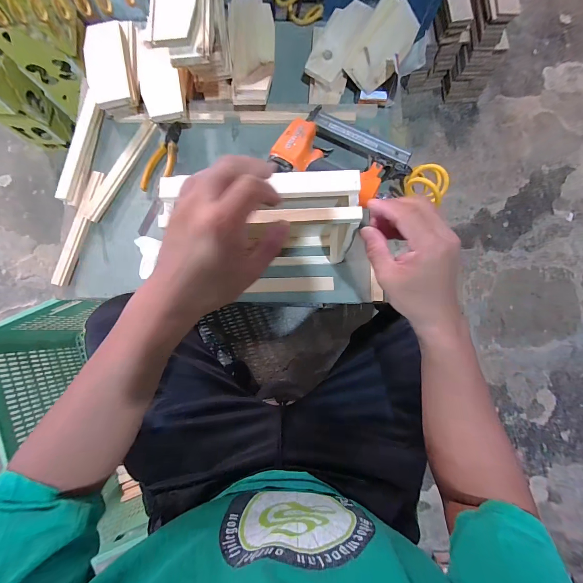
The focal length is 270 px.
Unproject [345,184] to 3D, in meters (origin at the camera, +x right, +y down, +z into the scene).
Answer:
(0.061, -0.121, 0.304)

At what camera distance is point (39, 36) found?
0.70 m

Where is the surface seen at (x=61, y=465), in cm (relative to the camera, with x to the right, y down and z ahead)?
(-20.3, 15.3, 23.6)

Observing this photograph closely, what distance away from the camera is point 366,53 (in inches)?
19.59

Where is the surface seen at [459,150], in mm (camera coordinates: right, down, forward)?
(665, -555, 1057)

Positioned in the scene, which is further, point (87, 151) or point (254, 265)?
point (87, 151)

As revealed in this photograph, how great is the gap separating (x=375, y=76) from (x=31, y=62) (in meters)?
0.93

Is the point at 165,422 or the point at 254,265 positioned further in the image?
the point at 165,422

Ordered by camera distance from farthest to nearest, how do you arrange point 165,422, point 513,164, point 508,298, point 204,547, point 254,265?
point 513,164
point 508,298
point 165,422
point 204,547
point 254,265

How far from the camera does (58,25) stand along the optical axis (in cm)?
68.3

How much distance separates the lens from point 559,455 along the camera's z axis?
34.07 inches

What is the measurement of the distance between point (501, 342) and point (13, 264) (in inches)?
71.08

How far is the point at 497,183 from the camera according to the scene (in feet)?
3.46

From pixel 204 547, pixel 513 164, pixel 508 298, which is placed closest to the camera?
pixel 204 547

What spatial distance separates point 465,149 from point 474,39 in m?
0.33

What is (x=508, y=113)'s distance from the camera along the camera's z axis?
3.506 feet

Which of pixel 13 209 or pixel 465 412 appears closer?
pixel 465 412

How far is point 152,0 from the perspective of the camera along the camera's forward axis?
404 millimetres

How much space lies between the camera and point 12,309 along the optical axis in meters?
0.99

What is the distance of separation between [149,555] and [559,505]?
1222 mm

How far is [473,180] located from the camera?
1.02 m

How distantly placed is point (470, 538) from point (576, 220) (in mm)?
1272

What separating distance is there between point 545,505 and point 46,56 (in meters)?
1.99
